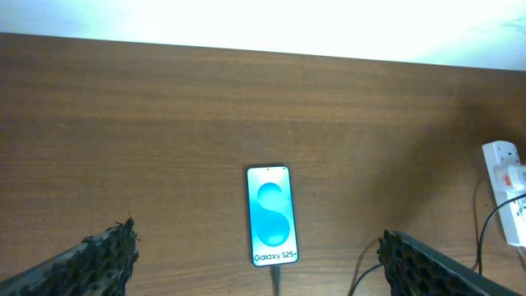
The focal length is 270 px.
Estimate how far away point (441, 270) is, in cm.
6.9
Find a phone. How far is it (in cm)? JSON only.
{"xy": [271, 208], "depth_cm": 44.5}
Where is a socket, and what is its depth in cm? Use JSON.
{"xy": [501, 153], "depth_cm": 54.8}
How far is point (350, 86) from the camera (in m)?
0.553
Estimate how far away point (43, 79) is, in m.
0.441
